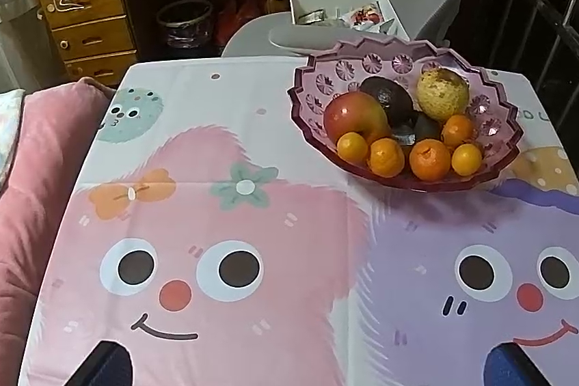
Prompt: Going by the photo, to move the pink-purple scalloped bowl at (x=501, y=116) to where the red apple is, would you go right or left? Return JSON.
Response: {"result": "left"}

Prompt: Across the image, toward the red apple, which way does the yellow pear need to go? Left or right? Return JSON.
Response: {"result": "left"}

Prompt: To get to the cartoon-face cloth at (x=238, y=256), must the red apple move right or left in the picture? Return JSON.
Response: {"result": "left"}

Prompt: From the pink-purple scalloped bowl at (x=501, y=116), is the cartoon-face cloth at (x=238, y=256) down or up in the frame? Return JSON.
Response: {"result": "down"}

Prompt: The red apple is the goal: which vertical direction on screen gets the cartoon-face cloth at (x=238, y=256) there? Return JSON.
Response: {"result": "up"}

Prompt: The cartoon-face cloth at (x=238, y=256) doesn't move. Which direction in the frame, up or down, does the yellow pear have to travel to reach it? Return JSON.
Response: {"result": "down"}

